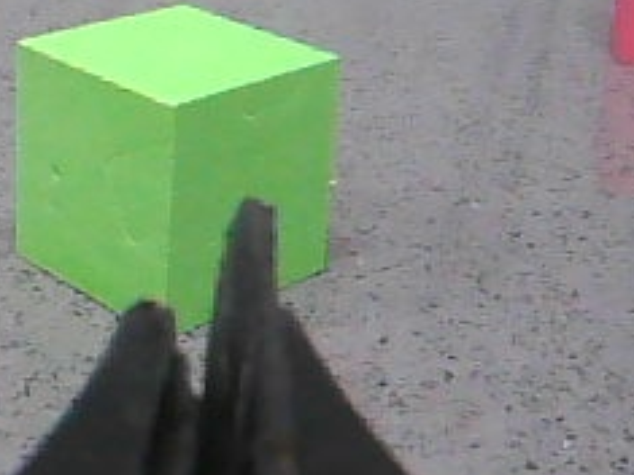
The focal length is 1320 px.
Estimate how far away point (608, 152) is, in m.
0.45
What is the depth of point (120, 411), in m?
0.10
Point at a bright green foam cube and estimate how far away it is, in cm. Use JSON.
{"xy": [171, 163], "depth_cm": 30.6}
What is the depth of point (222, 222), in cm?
32.4
